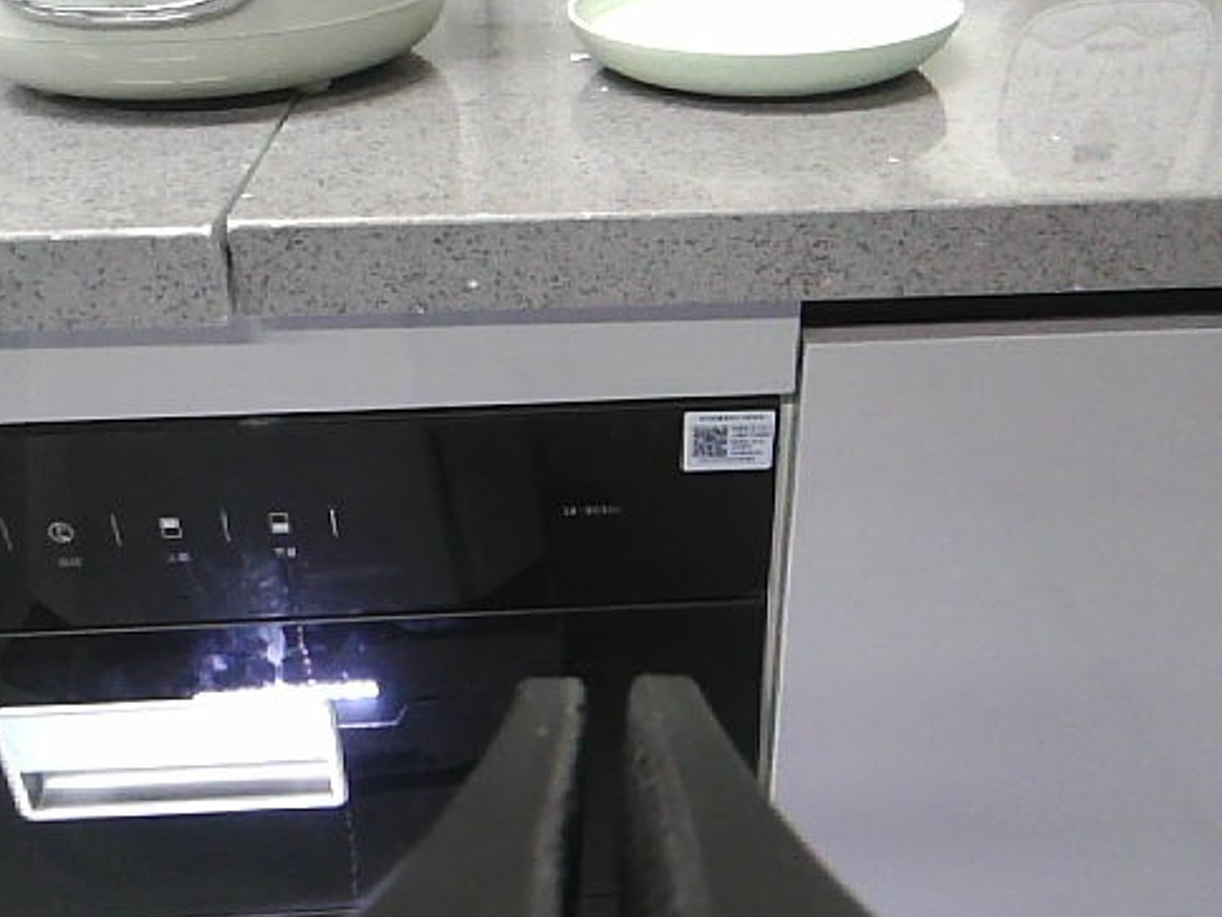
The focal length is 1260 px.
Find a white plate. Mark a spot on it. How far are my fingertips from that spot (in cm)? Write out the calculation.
Where the fingertips would meet: pixel (613, 775), depth ≈ 12.0 cm
White plate: pixel (720, 29), depth ≈ 68.0 cm
Ahead = object depth − fingertip depth = 68.0 − 12.0 = 56.0 cm
Right of the fingertips ≈ 5.8 cm
Down from the fingertips ≈ -26.3 cm
Straight-line distance = √(ahead² + right² + down²) = √(56.0² + 5.8² + (-26.3)²) = 62.1 cm
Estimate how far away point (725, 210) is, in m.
0.475
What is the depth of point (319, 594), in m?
0.575
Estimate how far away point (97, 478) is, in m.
0.535
